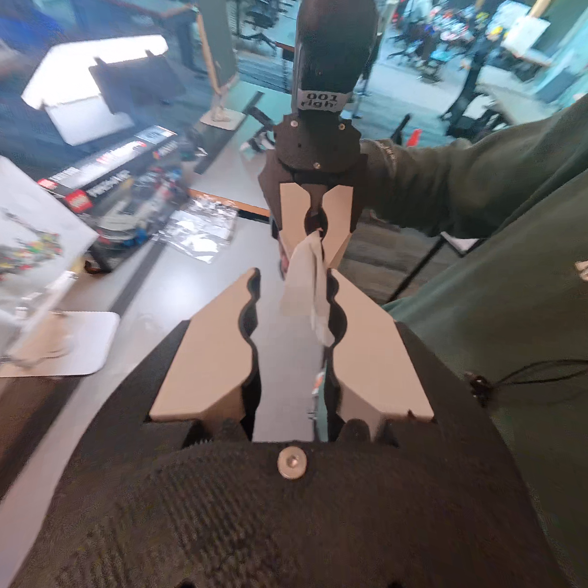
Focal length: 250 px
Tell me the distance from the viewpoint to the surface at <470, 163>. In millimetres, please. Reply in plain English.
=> In this image, the depth of the surface at <470, 163> is roughly 340 millimetres.
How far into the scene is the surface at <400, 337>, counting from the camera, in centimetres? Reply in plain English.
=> Seen from the camera, the surface at <400, 337> lies at a depth of 8.7 centimetres.
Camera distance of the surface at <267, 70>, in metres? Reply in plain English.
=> The camera sees the surface at <267, 70> at a depth of 4.064 metres.
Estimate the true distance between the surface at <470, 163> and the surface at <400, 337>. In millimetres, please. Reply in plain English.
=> In the real scene, the surface at <470, 163> and the surface at <400, 337> are separated by 381 millimetres, point to point.
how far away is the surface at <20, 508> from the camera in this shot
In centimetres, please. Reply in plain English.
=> From the viewpoint of this photo, the surface at <20, 508> is 44.8 centimetres away.
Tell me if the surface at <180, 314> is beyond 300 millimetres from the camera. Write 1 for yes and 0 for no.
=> 1
